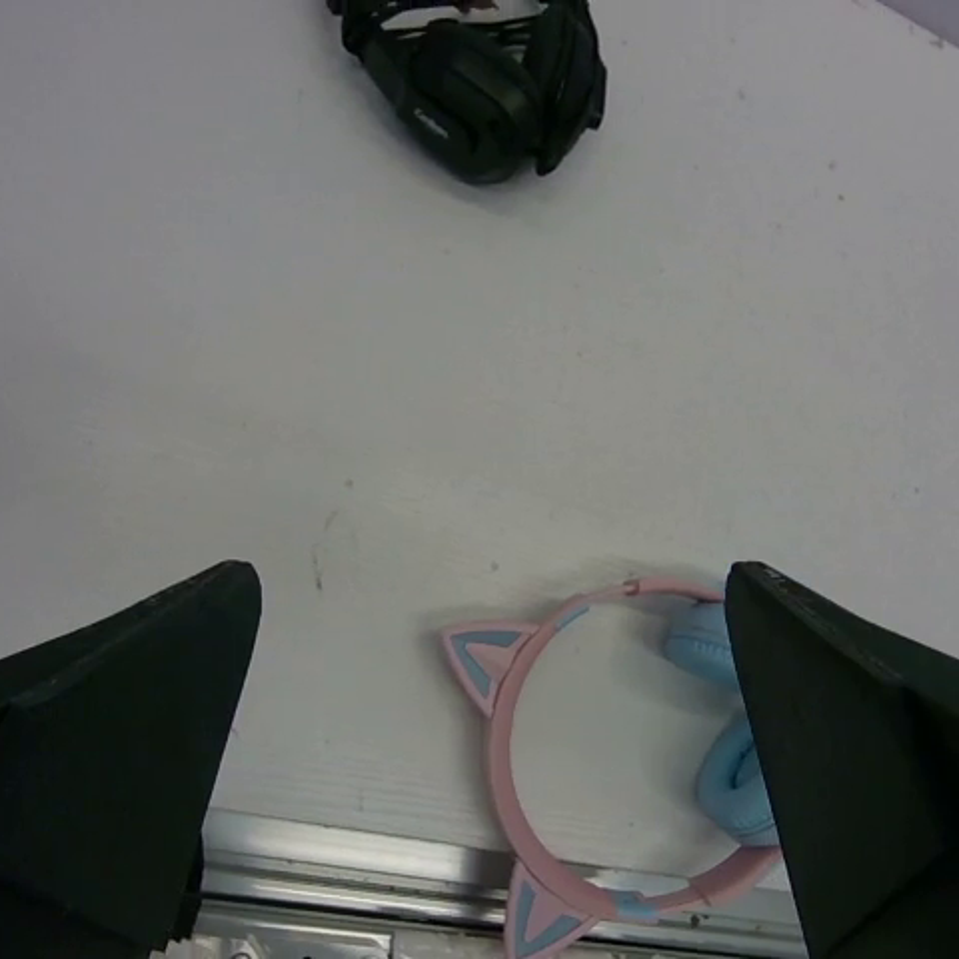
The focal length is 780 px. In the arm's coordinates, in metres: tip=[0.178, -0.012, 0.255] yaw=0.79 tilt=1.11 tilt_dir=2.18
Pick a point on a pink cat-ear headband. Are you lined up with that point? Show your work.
Pink cat-ear headband: at (552, 904)
Spot straight below the gripper: (329, 619)
Gap right in the image ≈ 0.110 m
Gap up in the image ≈ -0.141 m
Image right, in the arm's axes = (cos(yaw), sin(yaw)) = (cos(0.79), sin(0.79)) = (0.704, 0.710)
Image up, in the arm's axes = (-sin(yaw), cos(yaw)) = (-0.710, 0.704)
Move = gap right * image right + gap up * image up = 0.110 * (0.704, 0.710) + (-0.141) * (-0.710, 0.704) = (0.178, -0.021) m
Goal = tip + move = (0.178, -0.012) + (0.178, -0.021) = (0.356, -0.033) m
Length of the move = sqrt(0.178^2 + (-0.021)^2) = 0.179 m
Lined up (within 0.02 m)? 0.179 >= 0.02, so no
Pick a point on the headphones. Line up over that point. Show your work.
Headphones: at (486, 110)
Spot straight below the gripper: (329, 619)
Gap right in the image ≈ 0.063 m
Gap up in the image ≈ 0.268 m
Image right, in the arm's axes = (cos(yaw), sin(yaw)) = (cos(0.79), sin(0.79)) = (0.704, 0.710)
Image up, in the arm's axes = (-sin(yaw), cos(yaw)) = (-0.710, 0.704)
Move = gap right * image right + gap up * image up = 0.063 * (0.704, 0.710) + 0.268 * (-0.710, 0.704) = (-0.146, 0.233) m
Goal = tip + move = (0.178, -0.012) + (-0.146, 0.233) = (0.032, 0.221) m
Length of the move = sqrt((-0.146)^2 + 0.233^2) = 0.275 m
Lined up to begin with (within 0.02 m)? 0.275 >= 0.02, so no
